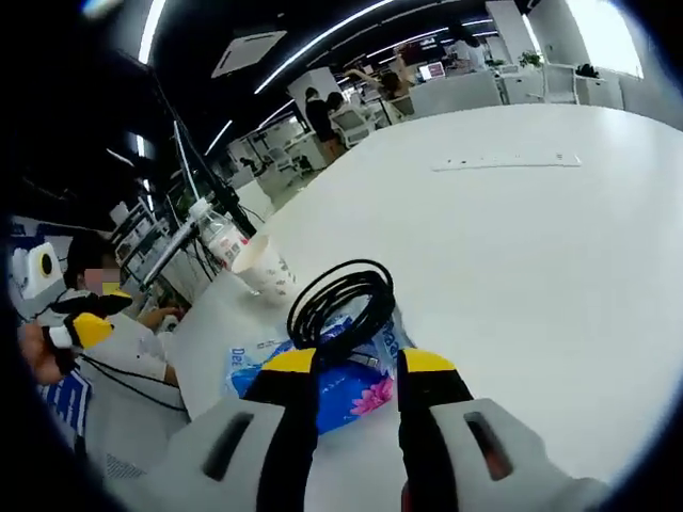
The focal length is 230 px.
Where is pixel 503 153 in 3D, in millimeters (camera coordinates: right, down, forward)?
(291, -187, 333)

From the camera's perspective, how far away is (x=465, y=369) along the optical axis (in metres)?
0.13

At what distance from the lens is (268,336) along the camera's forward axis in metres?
0.24

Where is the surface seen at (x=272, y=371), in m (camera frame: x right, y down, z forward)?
(-0.030, 0.046, 0.074)

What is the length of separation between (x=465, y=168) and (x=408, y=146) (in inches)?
10.88

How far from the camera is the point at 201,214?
264mm

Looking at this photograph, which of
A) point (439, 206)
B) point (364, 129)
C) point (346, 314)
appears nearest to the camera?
point (346, 314)

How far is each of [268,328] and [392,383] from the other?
193mm

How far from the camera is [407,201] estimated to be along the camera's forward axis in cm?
35.0

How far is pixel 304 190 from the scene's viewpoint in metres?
0.69

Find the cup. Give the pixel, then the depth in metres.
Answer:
[265,268], 0.251 metres

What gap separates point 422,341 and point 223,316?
1.104 feet

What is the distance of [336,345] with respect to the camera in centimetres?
15.4

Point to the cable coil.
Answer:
(342, 304)

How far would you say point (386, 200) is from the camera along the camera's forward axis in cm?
38.2

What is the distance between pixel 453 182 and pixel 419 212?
9.1 centimetres

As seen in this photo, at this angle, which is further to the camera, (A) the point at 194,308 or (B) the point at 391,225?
(A) the point at 194,308

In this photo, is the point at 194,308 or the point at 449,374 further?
the point at 194,308

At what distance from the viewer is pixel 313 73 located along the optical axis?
379.8 cm
